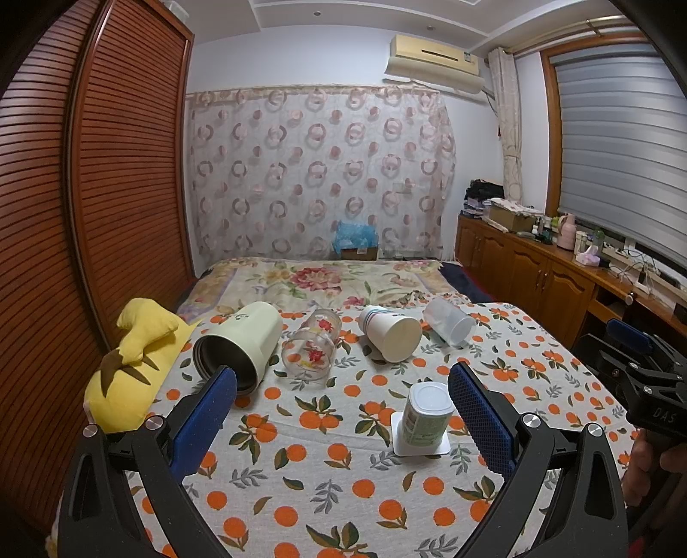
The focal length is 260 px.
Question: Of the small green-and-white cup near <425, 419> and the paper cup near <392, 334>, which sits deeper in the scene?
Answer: paper cup

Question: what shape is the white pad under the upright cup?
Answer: roughly square

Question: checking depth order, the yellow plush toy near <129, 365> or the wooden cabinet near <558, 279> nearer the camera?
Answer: yellow plush toy

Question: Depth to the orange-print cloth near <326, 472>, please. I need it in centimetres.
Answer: 21.3

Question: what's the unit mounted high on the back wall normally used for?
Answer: cooling or heating the room

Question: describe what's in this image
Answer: A gripper faces a table with a fruit-patterned cloth holding several cups, most lying on their sides, in a bedroom with a bed, wooden cabinets and a patterned curtain behind.

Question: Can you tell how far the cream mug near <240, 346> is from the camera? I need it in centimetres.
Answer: 26.8

